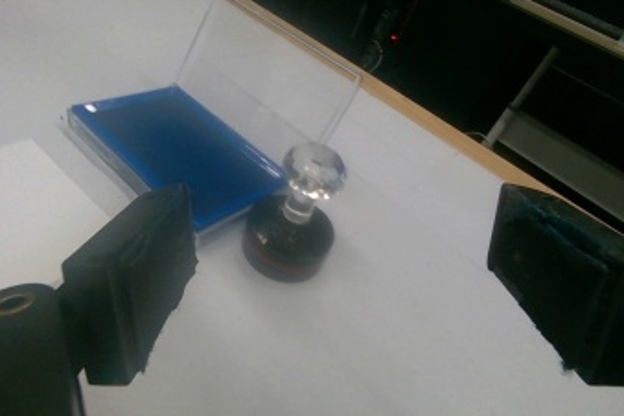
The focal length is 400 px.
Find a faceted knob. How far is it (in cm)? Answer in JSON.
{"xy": [315, 168], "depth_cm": 20.0}
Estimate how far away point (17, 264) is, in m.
0.190
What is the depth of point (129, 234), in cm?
7.0
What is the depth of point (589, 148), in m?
1.490
